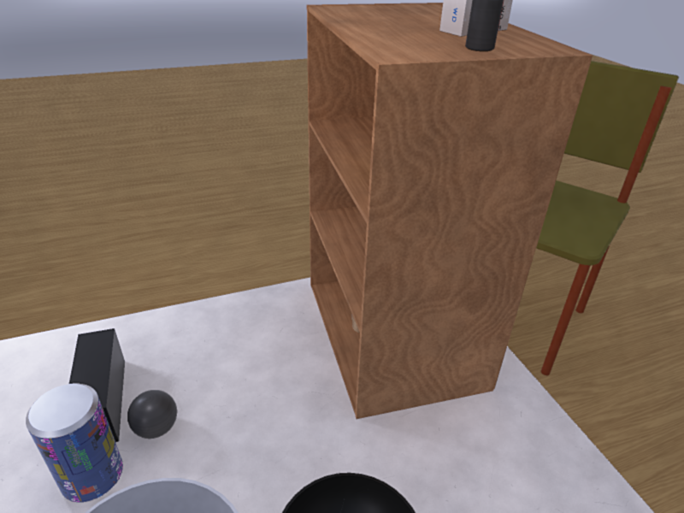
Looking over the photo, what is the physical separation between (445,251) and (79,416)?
39.9 centimetres

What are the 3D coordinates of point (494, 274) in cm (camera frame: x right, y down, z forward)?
(17.0, 2.0, 56.4)

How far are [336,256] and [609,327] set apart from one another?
4.900 ft

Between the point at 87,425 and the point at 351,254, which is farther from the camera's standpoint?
the point at 351,254

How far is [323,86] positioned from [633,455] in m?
1.328

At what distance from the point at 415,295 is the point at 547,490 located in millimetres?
271

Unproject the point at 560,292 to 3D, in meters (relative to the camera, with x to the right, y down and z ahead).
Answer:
(0.844, 0.140, 1.960)

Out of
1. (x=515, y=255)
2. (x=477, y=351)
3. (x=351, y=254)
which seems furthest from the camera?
(x=351, y=254)

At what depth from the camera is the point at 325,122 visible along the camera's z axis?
69.4cm

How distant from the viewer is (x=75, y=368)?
62.3 centimetres

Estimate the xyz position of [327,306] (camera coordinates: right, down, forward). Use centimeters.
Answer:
(-2.3, 8.1, 81.8)

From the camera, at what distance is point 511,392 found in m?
0.689

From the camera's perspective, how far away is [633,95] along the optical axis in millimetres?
1462

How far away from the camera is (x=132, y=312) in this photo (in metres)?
1.807

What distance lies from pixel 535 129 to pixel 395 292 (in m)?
0.211

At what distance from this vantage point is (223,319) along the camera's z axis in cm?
79.5

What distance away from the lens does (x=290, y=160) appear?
2.900m

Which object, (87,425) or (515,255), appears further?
(515,255)

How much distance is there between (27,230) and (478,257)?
227.9cm

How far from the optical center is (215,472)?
0.583 metres

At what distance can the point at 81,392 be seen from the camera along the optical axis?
1.705 feet

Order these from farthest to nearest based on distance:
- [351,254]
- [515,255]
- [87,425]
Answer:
1. [351,254]
2. [515,255]
3. [87,425]

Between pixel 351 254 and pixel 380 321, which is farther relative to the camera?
pixel 351 254
